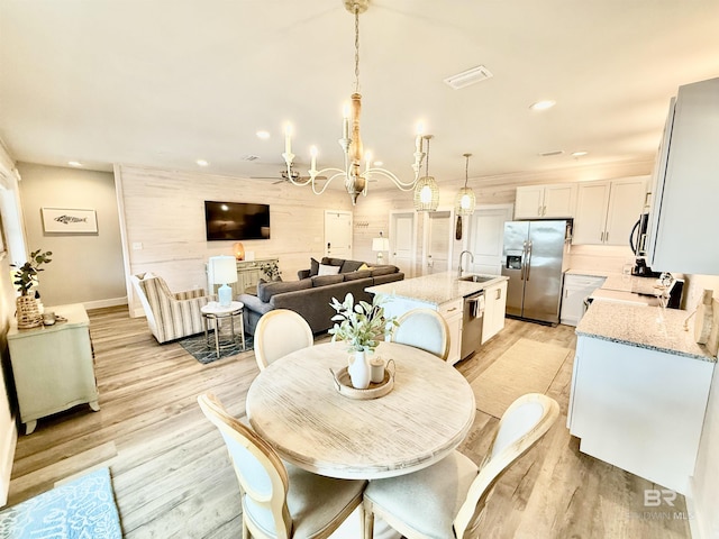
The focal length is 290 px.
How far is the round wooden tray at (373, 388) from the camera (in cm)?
141.4
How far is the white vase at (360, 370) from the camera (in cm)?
141.1
